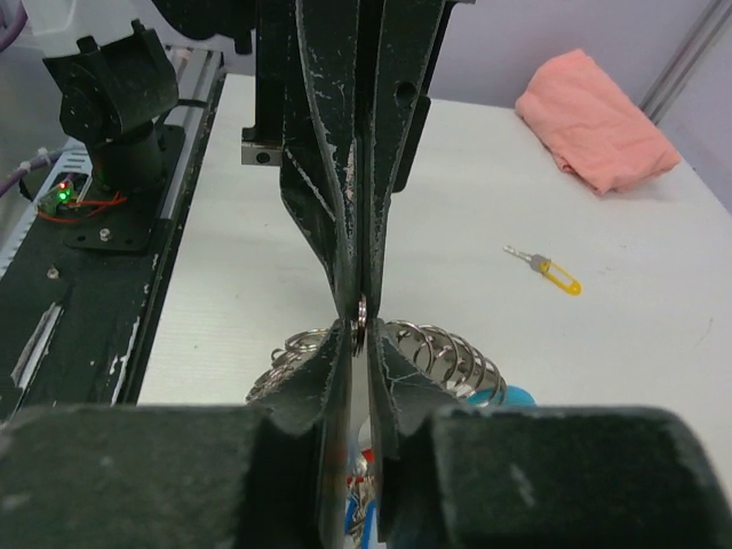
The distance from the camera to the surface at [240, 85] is 0.612 meters.
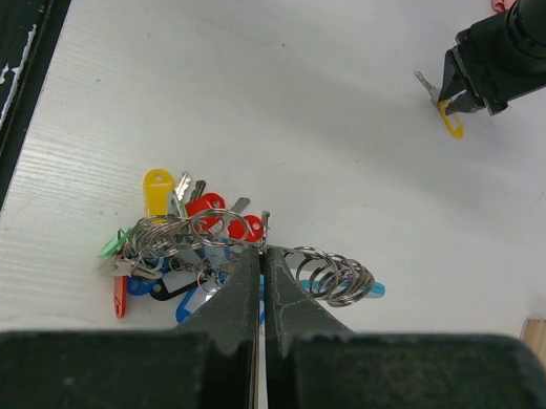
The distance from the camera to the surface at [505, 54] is 0.334 meters.
